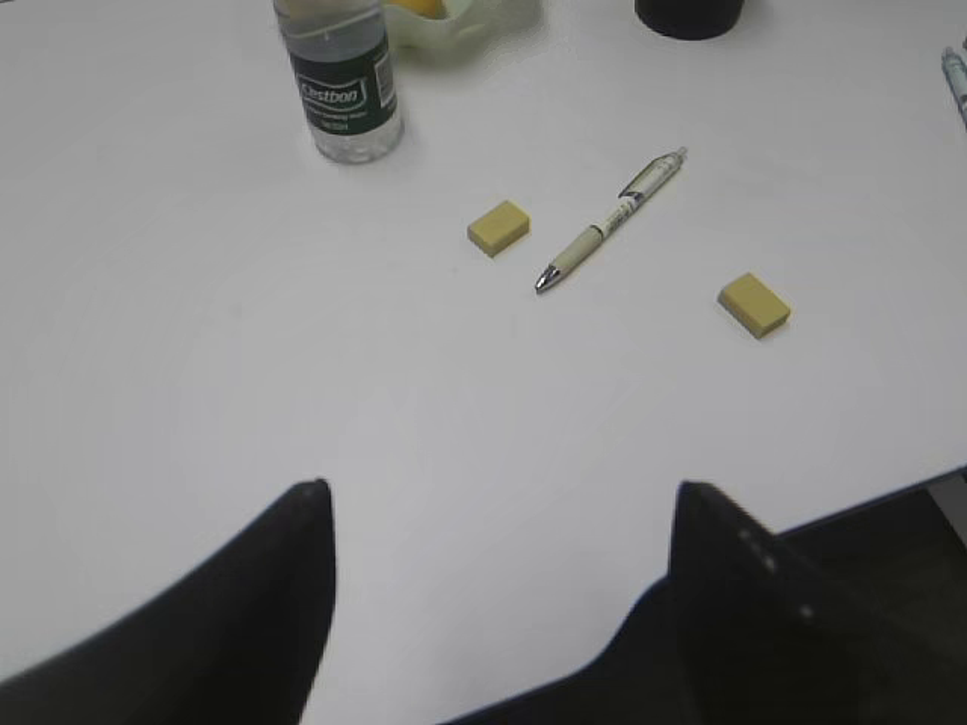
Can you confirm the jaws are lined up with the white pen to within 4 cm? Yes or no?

no

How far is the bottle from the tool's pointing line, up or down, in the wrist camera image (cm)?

5.6 cm up

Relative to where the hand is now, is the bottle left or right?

left

